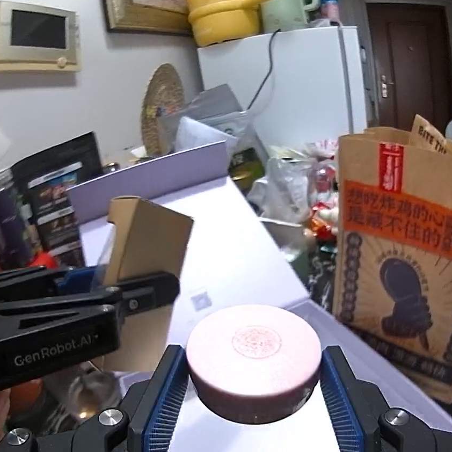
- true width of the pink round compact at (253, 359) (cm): 4.5
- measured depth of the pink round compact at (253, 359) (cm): 10.9
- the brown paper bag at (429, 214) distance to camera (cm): 22.1
